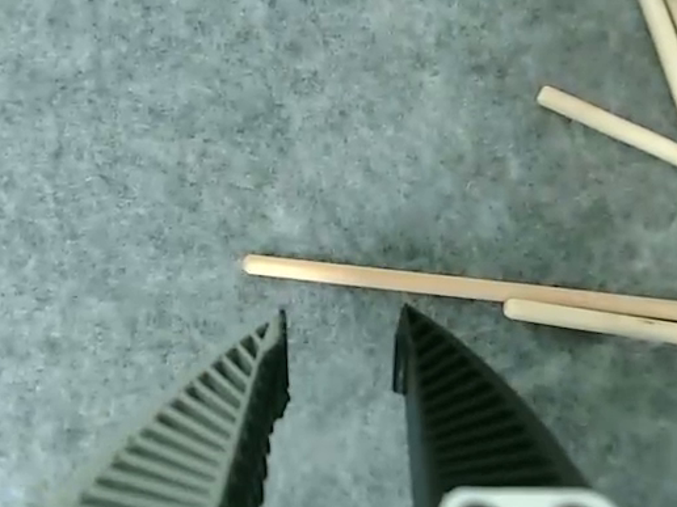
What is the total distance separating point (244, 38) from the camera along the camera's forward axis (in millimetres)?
177

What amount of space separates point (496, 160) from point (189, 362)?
0.11 meters

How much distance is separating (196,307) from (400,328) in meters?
0.07

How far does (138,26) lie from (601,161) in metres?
0.14

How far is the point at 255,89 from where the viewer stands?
176mm

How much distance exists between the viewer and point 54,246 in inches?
7.08

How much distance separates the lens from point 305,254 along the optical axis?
0.562 ft

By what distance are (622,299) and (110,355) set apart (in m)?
0.15

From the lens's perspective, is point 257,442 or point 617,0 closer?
point 257,442

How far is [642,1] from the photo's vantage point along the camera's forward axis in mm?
165

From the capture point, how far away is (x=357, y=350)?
0.17m

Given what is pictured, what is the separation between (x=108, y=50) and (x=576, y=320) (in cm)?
15.6

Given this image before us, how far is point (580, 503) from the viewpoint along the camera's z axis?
7.6cm

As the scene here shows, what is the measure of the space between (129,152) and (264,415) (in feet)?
0.34

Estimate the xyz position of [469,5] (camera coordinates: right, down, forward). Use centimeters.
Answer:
(3.8, -7.2, 17.1)

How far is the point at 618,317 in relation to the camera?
158mm

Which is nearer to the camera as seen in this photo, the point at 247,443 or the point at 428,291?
the point at 247,443

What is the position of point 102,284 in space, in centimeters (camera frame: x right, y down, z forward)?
(-7.0, 0.9, 17.8)

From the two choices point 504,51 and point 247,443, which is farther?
point 504,51

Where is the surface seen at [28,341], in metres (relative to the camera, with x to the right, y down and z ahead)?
(-0.092, 0.026, 0.178)

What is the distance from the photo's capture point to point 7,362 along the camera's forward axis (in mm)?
178
